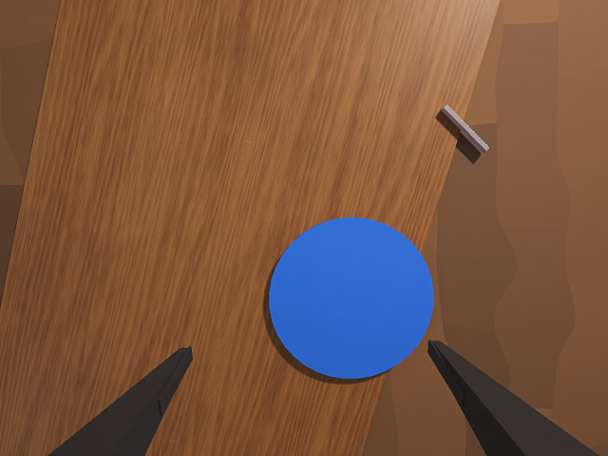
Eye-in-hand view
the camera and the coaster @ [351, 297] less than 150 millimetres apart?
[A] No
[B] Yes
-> A
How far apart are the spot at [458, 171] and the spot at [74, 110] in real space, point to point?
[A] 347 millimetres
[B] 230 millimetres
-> B
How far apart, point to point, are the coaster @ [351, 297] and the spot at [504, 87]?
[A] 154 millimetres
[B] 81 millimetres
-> A
